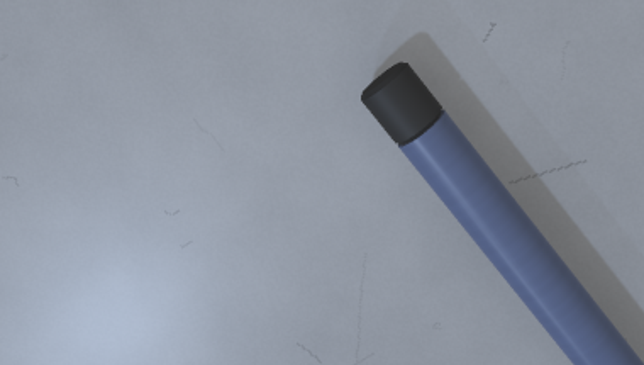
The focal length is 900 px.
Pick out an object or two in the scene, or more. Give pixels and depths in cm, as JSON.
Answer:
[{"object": "marker", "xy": [543, 282], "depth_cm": 20.1}]

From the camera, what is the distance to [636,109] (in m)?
0.200

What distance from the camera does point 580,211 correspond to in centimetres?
20.9

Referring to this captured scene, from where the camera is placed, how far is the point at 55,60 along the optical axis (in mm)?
210

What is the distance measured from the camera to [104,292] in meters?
0.228
